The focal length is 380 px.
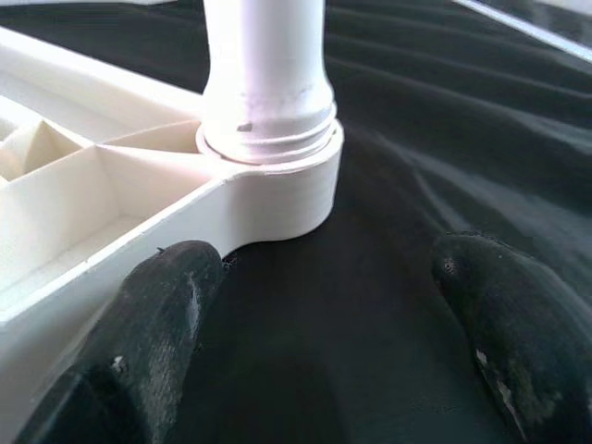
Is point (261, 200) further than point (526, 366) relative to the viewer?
Yes

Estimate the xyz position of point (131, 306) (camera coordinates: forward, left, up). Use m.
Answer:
(0.065, 0.028, -0.015)

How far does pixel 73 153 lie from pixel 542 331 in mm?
151

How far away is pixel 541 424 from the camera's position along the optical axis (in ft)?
0.201

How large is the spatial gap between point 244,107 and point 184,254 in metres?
0.059

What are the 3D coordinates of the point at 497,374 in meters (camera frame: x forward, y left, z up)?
(0.071, -0.038, -0.029)

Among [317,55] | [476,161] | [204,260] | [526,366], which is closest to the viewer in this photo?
[526,366]

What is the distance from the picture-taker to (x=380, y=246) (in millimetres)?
156

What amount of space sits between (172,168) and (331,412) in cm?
9.6

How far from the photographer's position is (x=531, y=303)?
0.066 metres

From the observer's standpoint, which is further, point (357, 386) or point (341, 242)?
point (341, 242)

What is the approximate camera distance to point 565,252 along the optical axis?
155 millimetres

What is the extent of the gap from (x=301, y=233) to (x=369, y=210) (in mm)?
37

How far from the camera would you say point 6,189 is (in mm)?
125

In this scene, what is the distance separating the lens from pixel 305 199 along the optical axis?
0.477 ft

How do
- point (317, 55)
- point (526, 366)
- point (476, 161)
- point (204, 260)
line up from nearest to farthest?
point (526, 366)
point (204, 260)
point (317, 55)
point (476, 161)

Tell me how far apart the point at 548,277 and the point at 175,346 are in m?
0.070

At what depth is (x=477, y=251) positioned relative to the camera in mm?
83

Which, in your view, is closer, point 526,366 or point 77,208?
point 526,366

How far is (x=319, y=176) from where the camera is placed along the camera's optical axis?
0.141 m

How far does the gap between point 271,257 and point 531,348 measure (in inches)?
4.02

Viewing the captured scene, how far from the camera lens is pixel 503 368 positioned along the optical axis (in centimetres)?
6.8

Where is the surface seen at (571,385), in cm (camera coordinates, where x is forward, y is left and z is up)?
(5.7, -4.2, -2.5)
